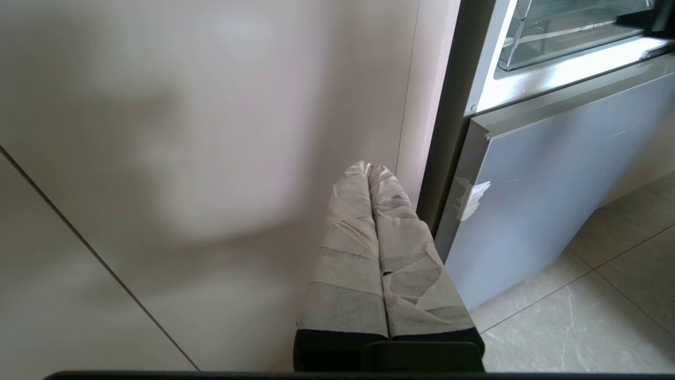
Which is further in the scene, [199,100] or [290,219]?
[290,219]

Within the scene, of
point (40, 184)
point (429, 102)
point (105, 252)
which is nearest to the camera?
point (40, 184)

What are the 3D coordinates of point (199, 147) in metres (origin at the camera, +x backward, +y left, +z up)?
(-0.412, 0.163, 0.052)

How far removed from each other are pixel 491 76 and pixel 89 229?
0.598 meters

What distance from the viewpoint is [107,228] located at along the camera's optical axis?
1.399ft

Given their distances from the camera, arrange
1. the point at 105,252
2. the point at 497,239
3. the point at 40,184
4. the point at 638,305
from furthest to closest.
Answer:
the point at 638,305 → the point at 497,239 → the point at 105,252 → the point at 40,184

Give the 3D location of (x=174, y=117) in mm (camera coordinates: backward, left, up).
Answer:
(-376, 175, 79)

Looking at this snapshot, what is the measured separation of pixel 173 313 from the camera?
59.7 centimetres

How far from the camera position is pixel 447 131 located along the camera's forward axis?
610 mm

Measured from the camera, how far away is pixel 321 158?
20.20 inches

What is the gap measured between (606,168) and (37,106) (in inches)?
42.31

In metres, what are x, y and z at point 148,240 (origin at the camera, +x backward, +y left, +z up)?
(-0.467, 0.253, -0.066)

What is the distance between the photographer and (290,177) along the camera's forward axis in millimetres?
510

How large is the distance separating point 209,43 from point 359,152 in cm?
27.2

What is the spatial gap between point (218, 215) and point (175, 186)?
0.080 metres

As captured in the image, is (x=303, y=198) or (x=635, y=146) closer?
(x=303, y=198)

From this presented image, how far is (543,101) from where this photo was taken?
61.5cm

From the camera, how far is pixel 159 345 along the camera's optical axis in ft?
2.099

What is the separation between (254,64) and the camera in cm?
37.8

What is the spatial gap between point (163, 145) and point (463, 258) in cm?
67.2

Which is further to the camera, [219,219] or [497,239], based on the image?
[497,239]

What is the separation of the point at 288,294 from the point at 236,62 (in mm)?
502

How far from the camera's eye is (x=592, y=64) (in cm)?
65.7
